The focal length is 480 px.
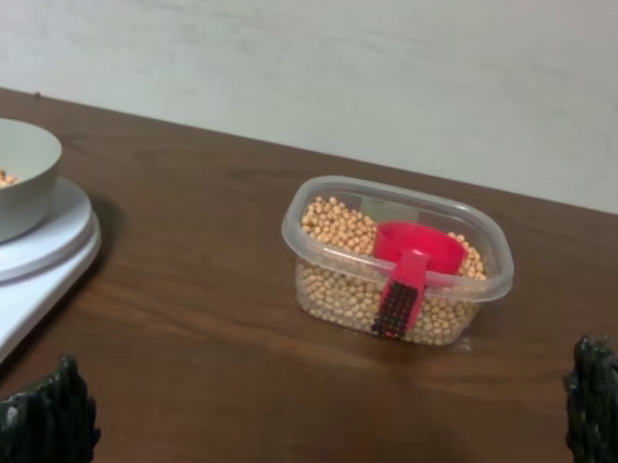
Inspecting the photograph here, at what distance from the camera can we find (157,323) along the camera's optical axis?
328 millimetres

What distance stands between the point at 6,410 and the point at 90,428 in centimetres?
2.3

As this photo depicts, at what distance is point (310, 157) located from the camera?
59.7cm

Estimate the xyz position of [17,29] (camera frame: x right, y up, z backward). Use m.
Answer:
(-0.355, 0.247, -0.590)

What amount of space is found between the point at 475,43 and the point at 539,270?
25.8 centimetres

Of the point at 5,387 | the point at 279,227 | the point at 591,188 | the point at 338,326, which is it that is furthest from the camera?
the point at 591,188

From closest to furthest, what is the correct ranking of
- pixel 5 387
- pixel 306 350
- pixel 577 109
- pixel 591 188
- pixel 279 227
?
pixel 5 387
pixel 306 350
pixel 279 227
pixel 577 109
pixel 591 188

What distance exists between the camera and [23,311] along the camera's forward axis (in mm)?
290

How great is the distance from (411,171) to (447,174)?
0.046 meters

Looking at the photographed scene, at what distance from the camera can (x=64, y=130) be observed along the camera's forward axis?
1.820ft

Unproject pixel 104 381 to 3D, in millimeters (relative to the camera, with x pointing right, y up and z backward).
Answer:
(-119, -88, -283)

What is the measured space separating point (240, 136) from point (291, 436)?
0.430 meters

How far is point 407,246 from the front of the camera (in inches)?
13.62

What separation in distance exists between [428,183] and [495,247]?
0.248 m

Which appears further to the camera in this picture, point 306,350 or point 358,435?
point 306,350

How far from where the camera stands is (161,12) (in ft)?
1.827

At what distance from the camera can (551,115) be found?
556mm

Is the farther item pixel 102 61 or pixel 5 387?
pixel 102 61

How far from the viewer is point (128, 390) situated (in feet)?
0.921

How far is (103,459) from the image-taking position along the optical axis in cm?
24.5

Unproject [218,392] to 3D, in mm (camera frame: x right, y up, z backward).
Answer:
(-54, -96, -289)

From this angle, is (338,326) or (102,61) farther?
(102,61)

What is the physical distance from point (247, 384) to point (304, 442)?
0.051m
